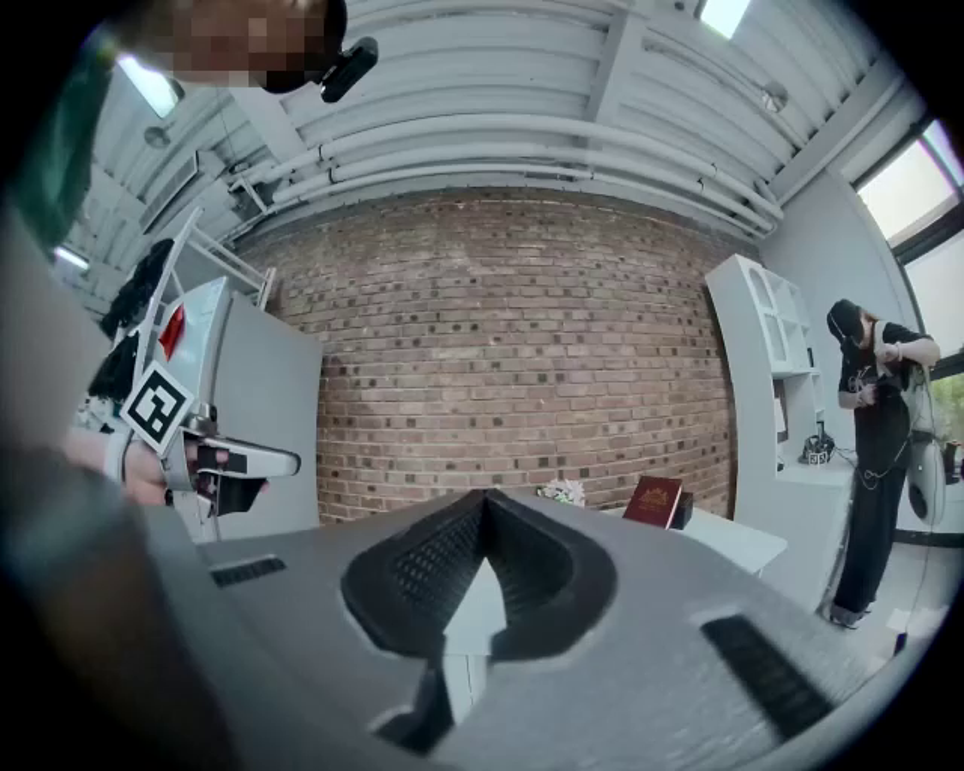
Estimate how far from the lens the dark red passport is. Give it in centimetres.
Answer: About 58.5 centimeters from the camera.
